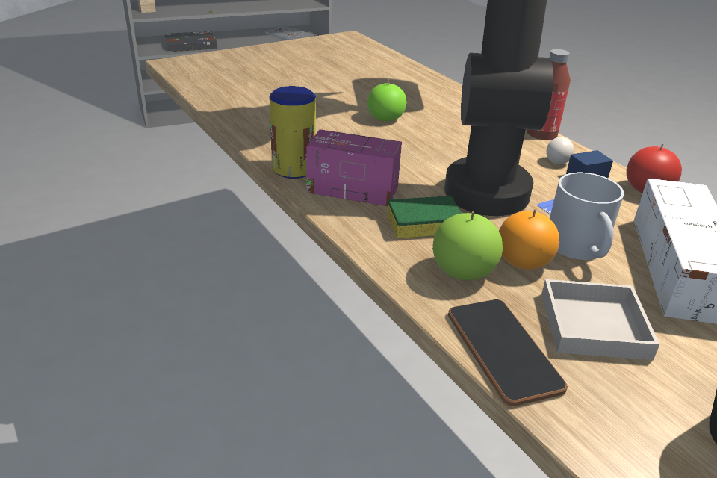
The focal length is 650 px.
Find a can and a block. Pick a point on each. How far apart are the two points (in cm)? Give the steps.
Can: at (291, 129), depth ≈ 91.6 cm
Block: at (590, 163), depth ≈ 96.7 cm
Difference in the image plane ≈ 44.4 cm
Depth difference = 96.7 - 91.6 = 5.1 cm
Total distance = √(difference in the image plane² + depth difference²) = √(44.4² + 5.1²) = 44.7 cm
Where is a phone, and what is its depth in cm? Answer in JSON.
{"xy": [506, 352], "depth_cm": 66.4}
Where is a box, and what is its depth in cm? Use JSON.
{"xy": [680, 247], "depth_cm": 73.1}
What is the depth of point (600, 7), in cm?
434.7
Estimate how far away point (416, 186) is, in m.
0.961
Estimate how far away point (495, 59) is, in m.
0.817
